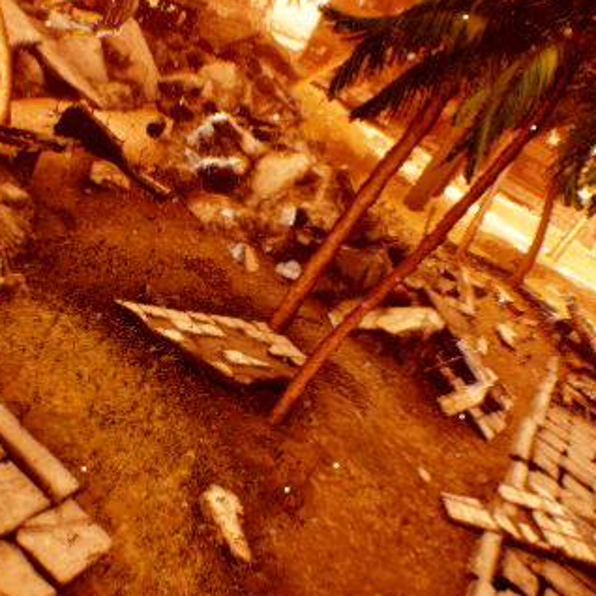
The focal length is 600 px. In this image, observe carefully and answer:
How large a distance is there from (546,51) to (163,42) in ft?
73.3

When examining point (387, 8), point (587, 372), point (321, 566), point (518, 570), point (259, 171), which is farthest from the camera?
point (387, 8)

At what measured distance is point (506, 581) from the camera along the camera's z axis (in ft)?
37.1

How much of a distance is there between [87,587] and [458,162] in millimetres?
38511

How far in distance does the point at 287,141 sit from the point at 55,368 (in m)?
14.0

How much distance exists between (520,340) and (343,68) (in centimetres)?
1600

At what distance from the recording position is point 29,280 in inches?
420

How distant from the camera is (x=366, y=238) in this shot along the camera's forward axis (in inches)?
721

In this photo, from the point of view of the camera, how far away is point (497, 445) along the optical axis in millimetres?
15818

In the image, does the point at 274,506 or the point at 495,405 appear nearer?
the point at 274,506

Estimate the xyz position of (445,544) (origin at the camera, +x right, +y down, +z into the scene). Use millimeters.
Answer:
(2576, 4533, 11387)

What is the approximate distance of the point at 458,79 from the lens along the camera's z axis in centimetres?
957

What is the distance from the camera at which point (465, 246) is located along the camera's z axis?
91.3 ft

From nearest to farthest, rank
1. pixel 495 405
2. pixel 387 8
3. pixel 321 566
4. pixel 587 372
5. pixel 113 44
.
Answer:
pixel 321 566, pixel 495 405, pixel 113 44, pixel 587 372, pixel 387 8

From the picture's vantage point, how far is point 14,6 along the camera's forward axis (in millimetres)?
17859

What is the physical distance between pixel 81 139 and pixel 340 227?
835cm

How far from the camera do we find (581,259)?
1809 inches

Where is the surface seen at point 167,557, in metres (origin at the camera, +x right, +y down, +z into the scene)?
(-1.60, 3.17, 6.95)

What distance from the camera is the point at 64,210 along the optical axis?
1411cm

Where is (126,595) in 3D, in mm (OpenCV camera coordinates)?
(-1899, 3296, 6203)

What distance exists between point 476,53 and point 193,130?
13.3 meters

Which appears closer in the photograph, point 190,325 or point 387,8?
point 190,325

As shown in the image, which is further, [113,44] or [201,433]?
[113,44]
